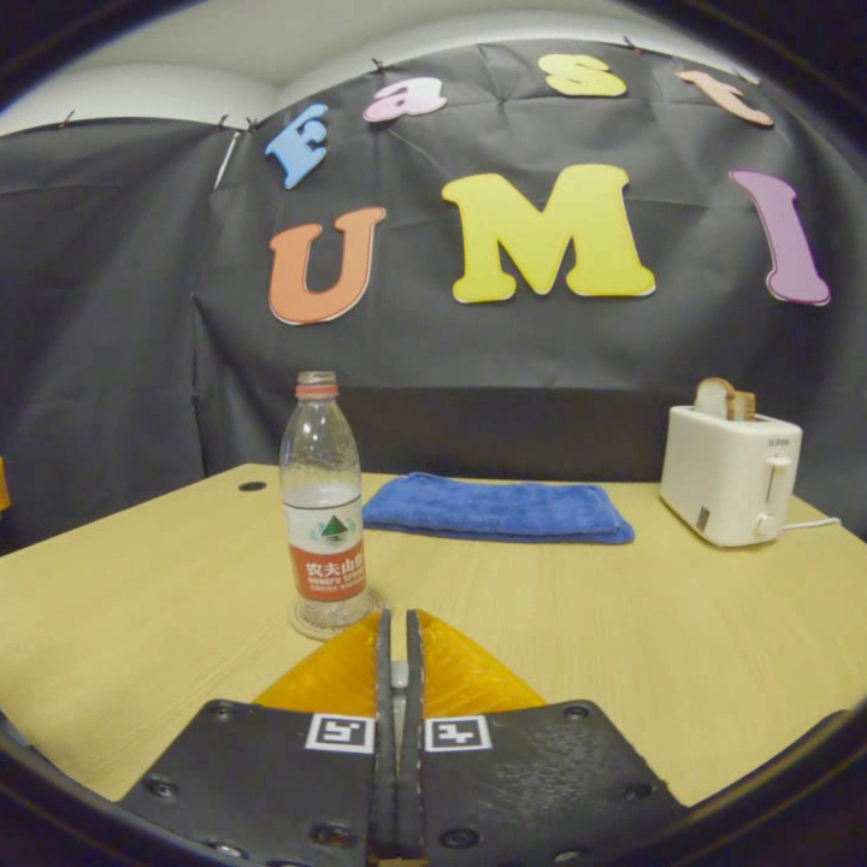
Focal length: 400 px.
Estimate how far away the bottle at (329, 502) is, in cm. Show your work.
Actual span: about 5.6 cm
Endpoints: (284, 506), (360, 500)
Span in the image = sqrt((360 - 284)^2 + (506 - 500)^2) = 76 px
Distance = focal length * actual span / span in the image = 400 * 5.6 / 76 = 29.5 cm
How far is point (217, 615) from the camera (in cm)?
33.4
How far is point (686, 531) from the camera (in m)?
0.421
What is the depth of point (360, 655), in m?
0.109
